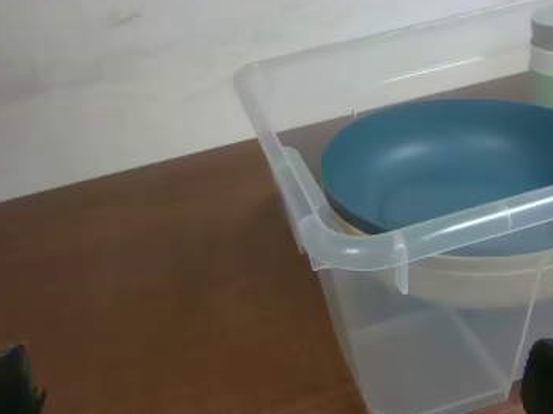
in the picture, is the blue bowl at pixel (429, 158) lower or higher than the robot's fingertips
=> In the picture, the blue bowl at pixel (429, 158) appears higher than the robot's fingertips.
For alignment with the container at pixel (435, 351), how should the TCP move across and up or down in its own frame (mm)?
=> The alignment correction needed for the container at pixel (435, 351) in the tool frame is 71 mm right and 100 mm down.
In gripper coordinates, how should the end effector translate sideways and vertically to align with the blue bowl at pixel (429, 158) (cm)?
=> To line the gripper up with the blue bowl at pixel (429, 158) in its own frame, it should move 11.8 cm right and 9.0 cm down.
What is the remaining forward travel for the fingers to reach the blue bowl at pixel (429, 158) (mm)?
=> 316 mm along the approach axis.
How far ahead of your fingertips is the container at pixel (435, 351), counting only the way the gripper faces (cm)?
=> 10.9 cm ahead.
